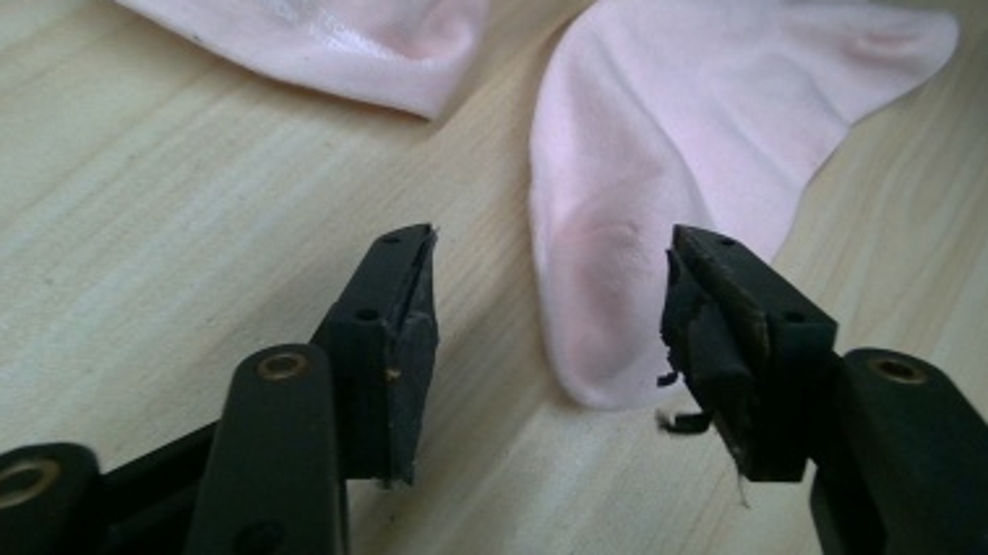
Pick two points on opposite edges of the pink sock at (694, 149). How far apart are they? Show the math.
Real size ≈ 8.1 cm
Endpoints: (564, 40), (787, 228)
Apparent size = √((787 - 564)² + (228 - 40)²) = 292 px
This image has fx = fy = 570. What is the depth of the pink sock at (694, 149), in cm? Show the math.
Distance = focal length · real size / apparent size = 570 · 8.1 / 292 = 15.8 cm
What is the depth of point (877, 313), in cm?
16.0
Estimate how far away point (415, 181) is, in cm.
13.3
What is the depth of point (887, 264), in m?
0.167
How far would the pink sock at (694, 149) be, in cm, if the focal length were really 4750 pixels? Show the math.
Distance = focal length · real size / apparent size = 4750 · 8.1 / 292 = 131.8 cm
